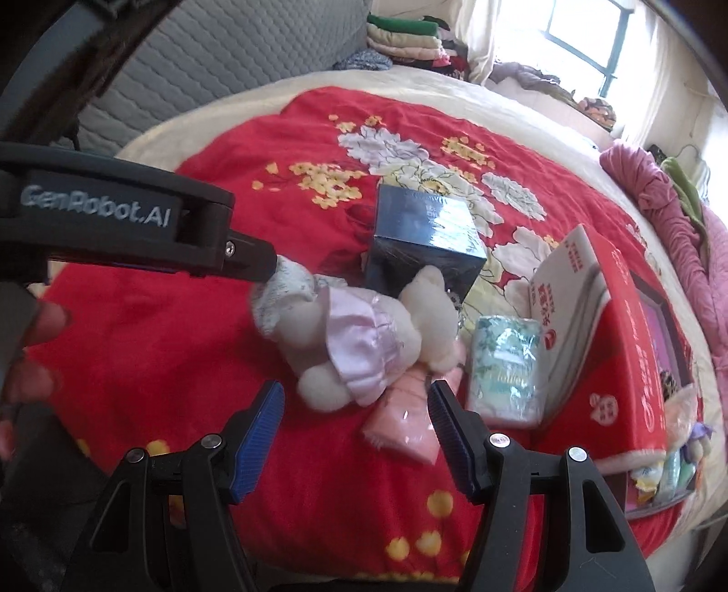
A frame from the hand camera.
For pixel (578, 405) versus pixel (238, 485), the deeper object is pixel (578, 405).
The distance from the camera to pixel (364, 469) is 0.141 m.
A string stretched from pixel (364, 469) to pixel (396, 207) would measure 0.168 m.
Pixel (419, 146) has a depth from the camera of 0.389 m.
